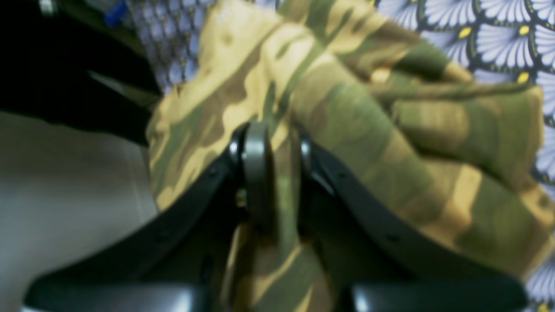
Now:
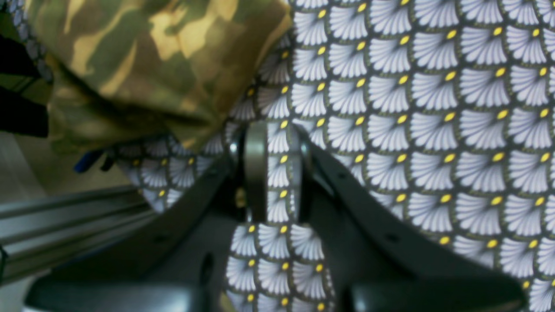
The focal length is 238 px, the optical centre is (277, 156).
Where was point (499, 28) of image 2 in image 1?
out of view
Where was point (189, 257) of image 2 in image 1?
on the gripper
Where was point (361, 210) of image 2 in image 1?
on the gripper
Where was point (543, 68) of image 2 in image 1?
out of view
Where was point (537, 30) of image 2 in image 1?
out of view
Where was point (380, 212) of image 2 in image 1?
on the gripper
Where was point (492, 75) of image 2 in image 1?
out of view
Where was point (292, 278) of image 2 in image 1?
out of view
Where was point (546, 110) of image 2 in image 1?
out of view
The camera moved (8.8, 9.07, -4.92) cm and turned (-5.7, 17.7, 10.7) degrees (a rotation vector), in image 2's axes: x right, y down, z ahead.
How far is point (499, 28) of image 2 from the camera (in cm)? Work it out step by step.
Match in image 1: out of view, so can't triangulate
Depth by eye ≈ 14.5 cm
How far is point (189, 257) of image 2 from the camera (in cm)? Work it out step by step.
Match in image 1: it moves with the camera, so can't triangulate
Depth by eye ≈ 5.9 cm
